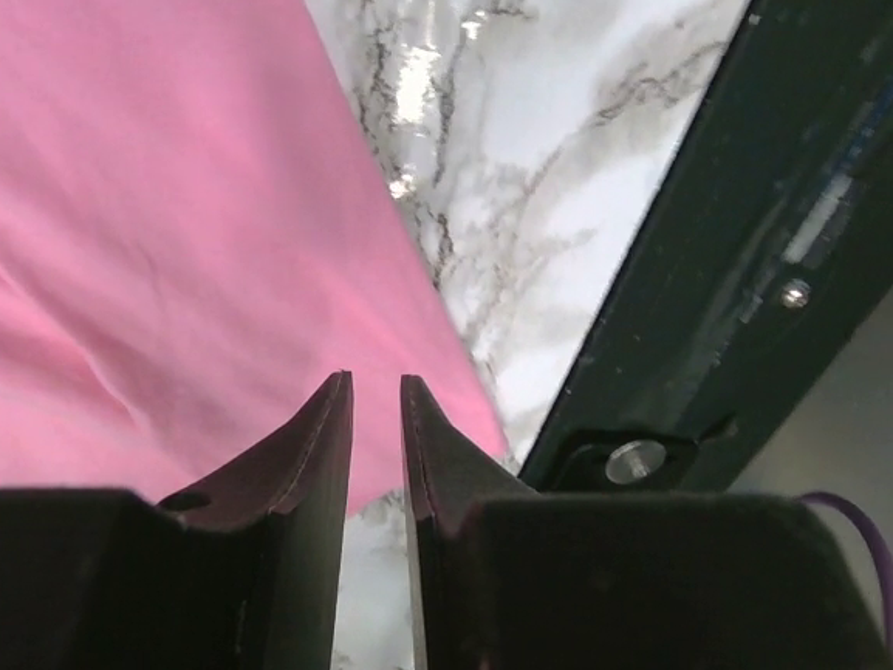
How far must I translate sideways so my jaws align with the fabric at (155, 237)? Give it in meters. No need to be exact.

Should be 0.07 m left.

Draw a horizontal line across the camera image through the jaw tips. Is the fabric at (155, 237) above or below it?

The fabric at (155, 237) appears above the jaw tips in the camera image.

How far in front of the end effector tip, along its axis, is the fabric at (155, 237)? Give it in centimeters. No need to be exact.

Roughly 5 cm ahead of the tips.

